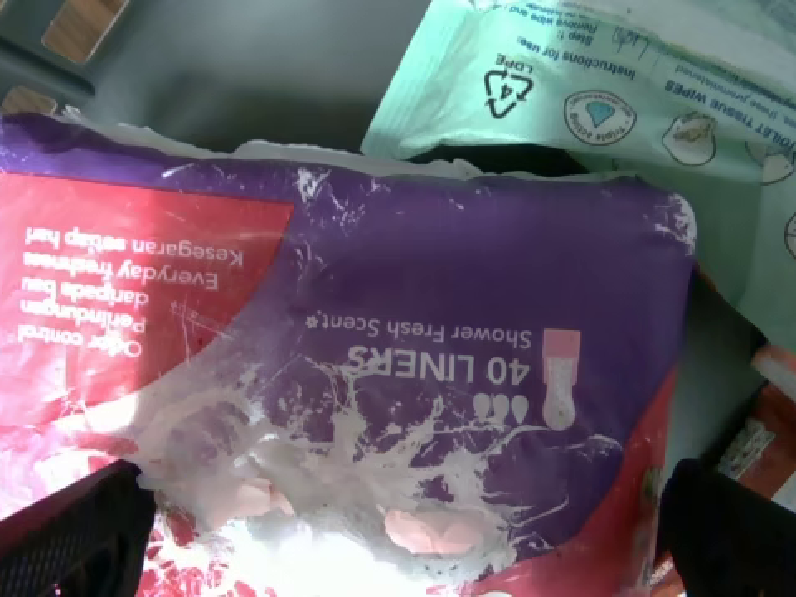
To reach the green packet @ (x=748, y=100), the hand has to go right.
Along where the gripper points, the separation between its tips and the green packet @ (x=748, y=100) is 1.0 inches.
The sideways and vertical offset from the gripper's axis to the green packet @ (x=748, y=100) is 2.4 inches right and 2.5 inches up.
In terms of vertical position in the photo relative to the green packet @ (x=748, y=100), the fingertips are further down.
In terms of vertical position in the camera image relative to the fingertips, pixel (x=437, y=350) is further up.
